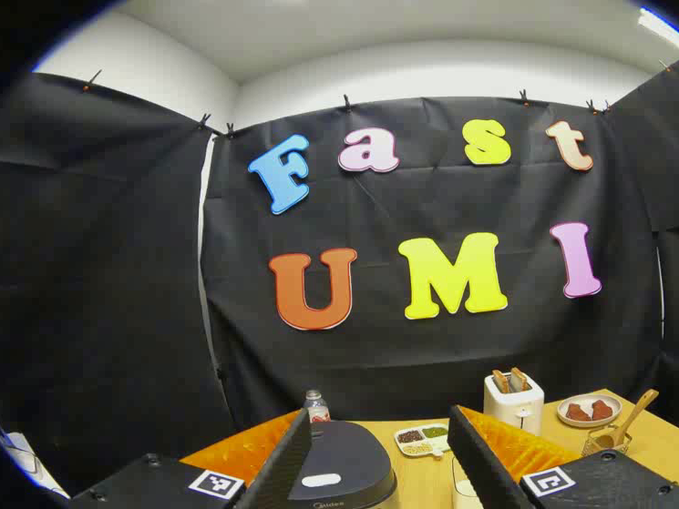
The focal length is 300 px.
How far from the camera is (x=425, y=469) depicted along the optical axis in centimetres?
44.0

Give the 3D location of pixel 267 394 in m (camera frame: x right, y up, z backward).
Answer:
(-0.277, -0.551, -0.904)

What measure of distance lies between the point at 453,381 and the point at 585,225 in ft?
2.527

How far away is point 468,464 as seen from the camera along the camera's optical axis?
0.267 feet

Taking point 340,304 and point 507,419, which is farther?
point 340,304

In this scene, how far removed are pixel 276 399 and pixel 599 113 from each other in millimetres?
1963

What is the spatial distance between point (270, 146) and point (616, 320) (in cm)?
147.6

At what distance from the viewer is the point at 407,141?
38.79 inches

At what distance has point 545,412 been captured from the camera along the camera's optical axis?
1.778 ft

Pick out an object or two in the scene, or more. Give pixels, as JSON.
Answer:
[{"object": "chopstick holder", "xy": [604, 441]}]

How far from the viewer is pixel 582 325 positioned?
659 millimetres

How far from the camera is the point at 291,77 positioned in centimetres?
128.9

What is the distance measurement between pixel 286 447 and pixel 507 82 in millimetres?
1582

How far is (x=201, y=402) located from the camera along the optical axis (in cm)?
82.1

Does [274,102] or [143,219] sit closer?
[143,219]

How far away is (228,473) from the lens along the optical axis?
0.070 metres

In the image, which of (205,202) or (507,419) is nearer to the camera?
(507,419)

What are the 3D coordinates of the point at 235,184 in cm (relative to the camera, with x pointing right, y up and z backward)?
(-42.7, 32.7, -110.3)
